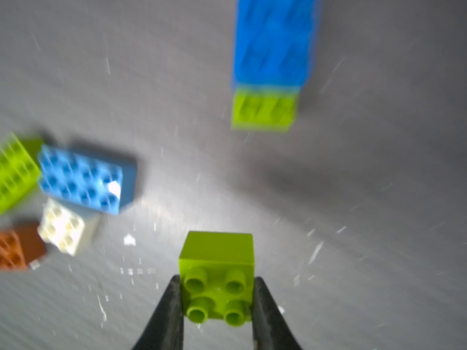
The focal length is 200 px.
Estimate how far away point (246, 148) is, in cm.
14.7
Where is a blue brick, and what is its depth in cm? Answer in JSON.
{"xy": [80, 179], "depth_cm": 14.6}
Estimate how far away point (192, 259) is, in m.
0.079
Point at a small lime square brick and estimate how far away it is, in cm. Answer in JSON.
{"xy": [263, 109], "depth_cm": 10.4}
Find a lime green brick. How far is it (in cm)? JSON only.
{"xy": [217, 256], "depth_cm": 8.0}
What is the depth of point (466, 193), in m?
0.133
